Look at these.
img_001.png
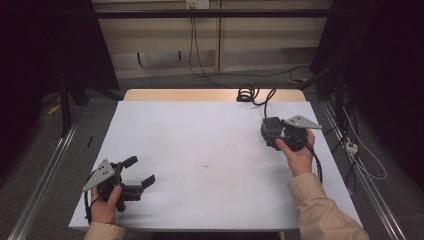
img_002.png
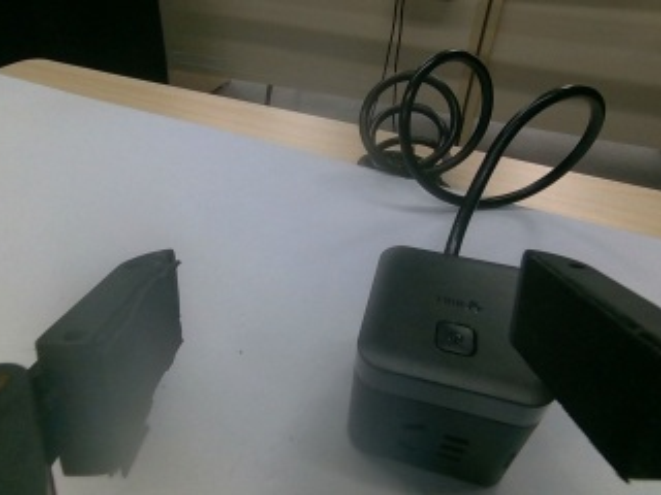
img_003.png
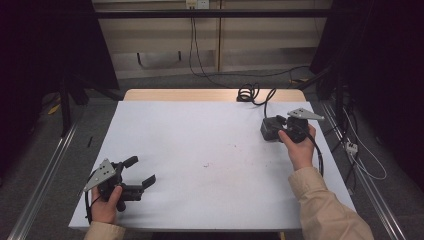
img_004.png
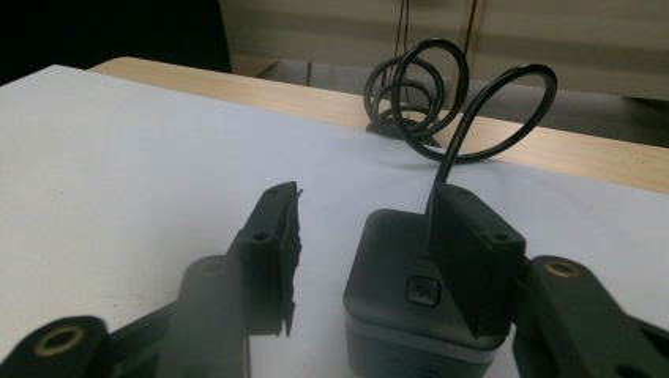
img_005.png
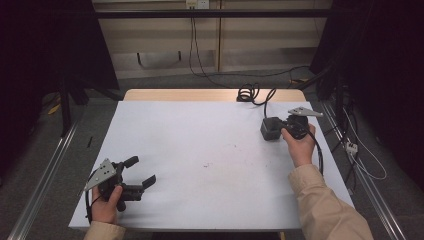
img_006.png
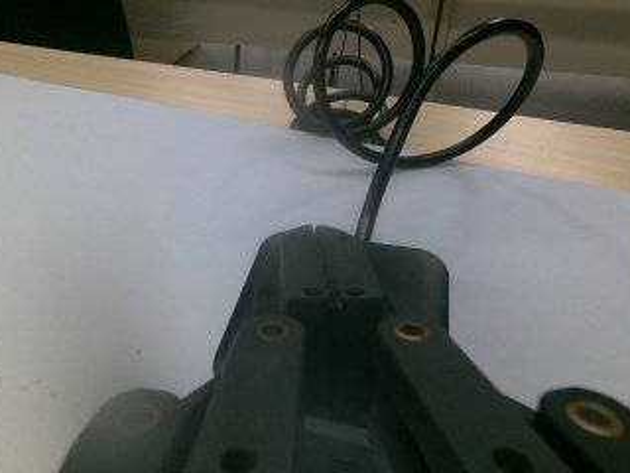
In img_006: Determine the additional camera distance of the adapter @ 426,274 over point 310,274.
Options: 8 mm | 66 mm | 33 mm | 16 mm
33 mm
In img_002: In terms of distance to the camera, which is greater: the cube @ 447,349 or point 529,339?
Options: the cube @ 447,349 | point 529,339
the cube @ 447,349
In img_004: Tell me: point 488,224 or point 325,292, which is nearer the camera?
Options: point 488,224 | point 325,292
point 488,224
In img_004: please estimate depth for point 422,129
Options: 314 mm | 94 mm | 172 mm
314 mm
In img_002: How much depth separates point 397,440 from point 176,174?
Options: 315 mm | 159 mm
159 mm
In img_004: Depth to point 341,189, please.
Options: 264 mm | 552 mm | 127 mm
264 mm
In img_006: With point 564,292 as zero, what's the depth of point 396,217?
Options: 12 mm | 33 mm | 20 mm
33 mm
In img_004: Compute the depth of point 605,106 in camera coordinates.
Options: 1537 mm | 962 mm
1537 mm
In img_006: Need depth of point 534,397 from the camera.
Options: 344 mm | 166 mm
166 mm
